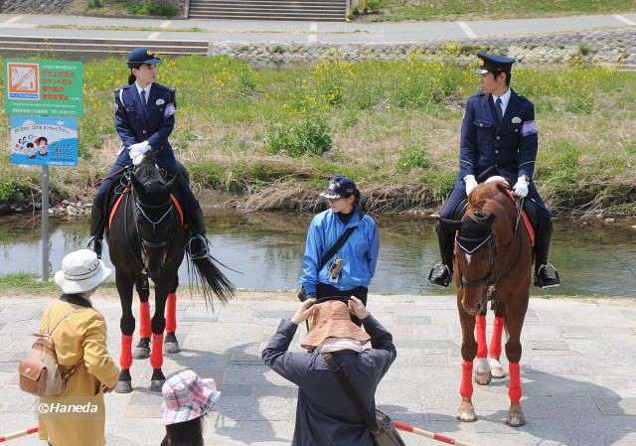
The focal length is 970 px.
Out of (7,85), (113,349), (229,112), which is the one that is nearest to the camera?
(113,349)

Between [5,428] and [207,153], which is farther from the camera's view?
[207,153]

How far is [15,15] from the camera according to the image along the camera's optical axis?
3497 cm

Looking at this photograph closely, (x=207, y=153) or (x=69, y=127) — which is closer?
(x=69, y=127)

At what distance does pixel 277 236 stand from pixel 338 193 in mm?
8906

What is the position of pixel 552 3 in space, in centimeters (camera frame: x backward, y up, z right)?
(-3491, 791, 843)

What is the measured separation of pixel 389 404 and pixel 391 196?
933cm

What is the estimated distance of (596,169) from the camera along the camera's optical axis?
54.2 ft

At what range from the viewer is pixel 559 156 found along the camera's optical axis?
55.0 ft

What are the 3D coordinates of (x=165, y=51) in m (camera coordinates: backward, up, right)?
(-27.83, 4.94, -4.38)

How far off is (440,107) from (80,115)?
11.3 meters

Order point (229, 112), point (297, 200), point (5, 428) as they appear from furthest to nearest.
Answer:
point (229, 112)
point (297, 200)
point (5, 428)

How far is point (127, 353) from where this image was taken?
25.6 ft

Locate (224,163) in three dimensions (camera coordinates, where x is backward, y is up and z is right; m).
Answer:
(-17.33, 1.07, -1.68)

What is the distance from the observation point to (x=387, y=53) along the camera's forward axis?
90.4 ft

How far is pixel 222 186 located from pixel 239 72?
7635mm

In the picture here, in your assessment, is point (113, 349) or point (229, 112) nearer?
point (113, 349)

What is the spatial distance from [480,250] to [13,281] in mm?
6358

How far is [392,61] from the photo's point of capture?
86.8 ft

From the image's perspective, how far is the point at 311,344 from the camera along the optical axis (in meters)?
4.86

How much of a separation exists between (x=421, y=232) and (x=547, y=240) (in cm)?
782

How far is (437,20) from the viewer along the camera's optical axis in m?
33.9

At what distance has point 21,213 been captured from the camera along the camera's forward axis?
53.2 ft
